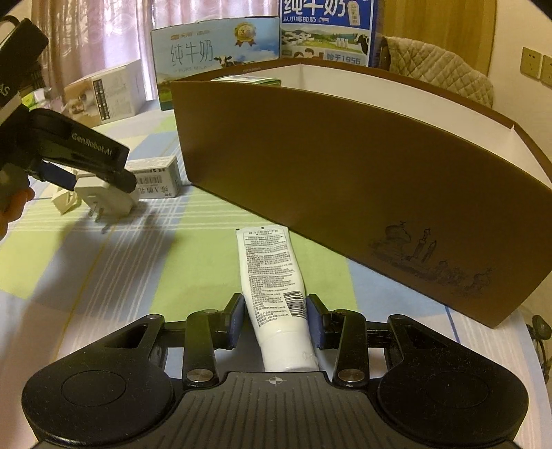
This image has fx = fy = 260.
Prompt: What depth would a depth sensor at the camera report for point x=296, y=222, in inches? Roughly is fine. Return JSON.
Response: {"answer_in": 8}

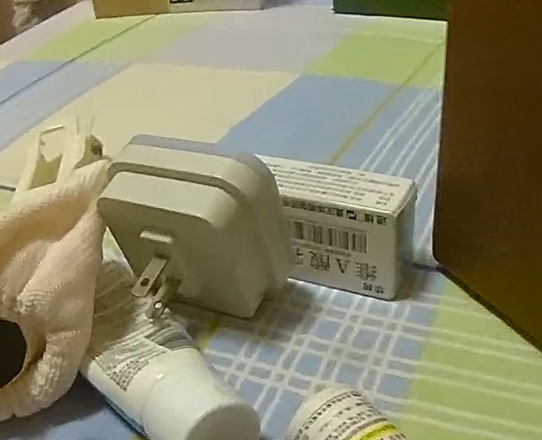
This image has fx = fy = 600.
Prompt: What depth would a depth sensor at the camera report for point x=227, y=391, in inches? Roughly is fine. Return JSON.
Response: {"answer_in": 6}

